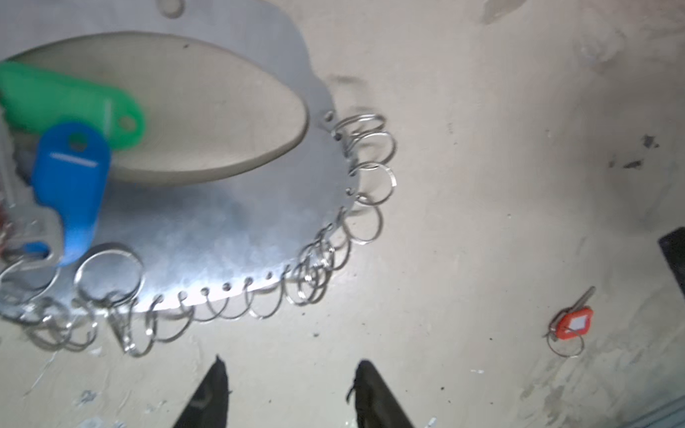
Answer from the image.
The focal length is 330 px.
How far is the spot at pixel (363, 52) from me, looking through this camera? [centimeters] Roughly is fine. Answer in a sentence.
Measured from the camera, the spot at pixel (363, 52) is 15 centimetres away.

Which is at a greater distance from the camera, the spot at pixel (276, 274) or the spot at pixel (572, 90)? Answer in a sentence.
Between the spot at pixel (572, 90) and the spot at pixel (276, 274), the one that lies farther from the camera is the spot at pixel (572, 90).

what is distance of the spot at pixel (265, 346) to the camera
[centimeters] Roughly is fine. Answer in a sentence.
In this image, the depth of the spot at pixel (265, 346) is roughly 18 centimetres.

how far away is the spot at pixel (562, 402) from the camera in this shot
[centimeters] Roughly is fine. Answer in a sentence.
As far as I can tell, the spot at pixel (562, 402) is 36 centimetres from the camera.

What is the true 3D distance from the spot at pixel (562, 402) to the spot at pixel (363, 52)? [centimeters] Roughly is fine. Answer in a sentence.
The direct distance between the spot at pixel (562, 402) and the spot at pixel (363, 52) works out to 37 centimetres.

